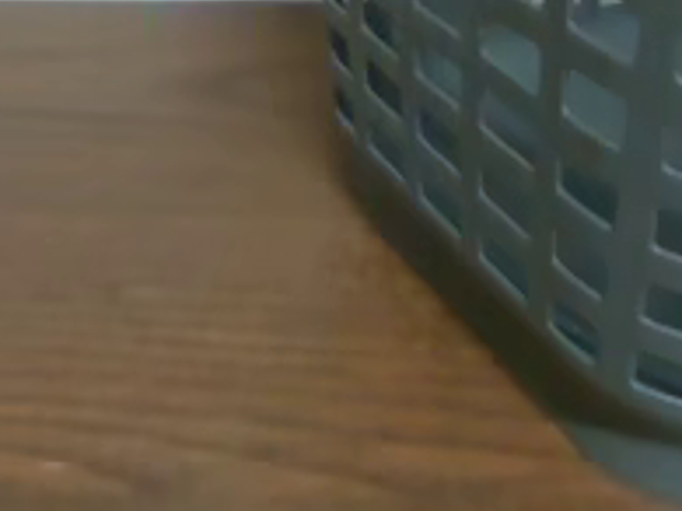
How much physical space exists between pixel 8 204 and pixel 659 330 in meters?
0.26

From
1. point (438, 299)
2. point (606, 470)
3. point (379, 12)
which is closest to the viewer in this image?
point (606, 470)

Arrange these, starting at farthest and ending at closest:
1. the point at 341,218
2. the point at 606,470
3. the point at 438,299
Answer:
the point at 341,218
the point at 438,299
the point at 606,470

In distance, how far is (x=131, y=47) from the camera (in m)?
0.56

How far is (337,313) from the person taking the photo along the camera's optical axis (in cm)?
39.1

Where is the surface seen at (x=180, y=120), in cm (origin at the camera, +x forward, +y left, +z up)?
(49.7, 7.1, 6.0)

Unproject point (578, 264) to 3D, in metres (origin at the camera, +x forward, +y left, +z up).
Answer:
(0.319, -0.065, -0.002)

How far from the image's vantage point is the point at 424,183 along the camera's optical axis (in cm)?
37.3

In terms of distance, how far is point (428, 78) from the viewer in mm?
345

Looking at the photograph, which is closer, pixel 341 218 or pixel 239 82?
pixel 341 218

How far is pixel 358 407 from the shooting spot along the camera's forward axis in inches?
13.94

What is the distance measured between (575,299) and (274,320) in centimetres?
11.5

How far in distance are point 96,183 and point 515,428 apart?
0.20 meters

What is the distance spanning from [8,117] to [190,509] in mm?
244

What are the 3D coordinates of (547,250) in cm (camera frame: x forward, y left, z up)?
(31.3, -5.6, 0.2)

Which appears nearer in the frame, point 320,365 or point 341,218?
point 320,365

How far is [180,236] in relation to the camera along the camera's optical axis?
0.42m

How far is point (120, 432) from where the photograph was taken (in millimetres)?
340

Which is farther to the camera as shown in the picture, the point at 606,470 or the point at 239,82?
the point at 239,82

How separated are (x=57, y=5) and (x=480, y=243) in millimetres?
339

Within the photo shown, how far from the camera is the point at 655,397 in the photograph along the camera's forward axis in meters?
0.30

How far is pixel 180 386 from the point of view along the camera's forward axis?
1.173 feet

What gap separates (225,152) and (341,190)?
5.7 cm
